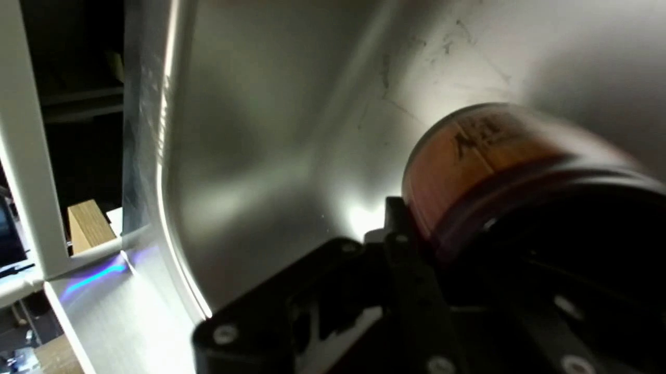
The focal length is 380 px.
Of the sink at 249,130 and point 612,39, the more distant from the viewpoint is the sink at 249,130.
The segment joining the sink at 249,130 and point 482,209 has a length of 17.7 cm.
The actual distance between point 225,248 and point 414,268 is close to 20.0 cm.
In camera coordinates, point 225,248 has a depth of 27.4 cm.
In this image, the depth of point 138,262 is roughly 34.7 cm.
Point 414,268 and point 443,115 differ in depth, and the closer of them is point 414,268.
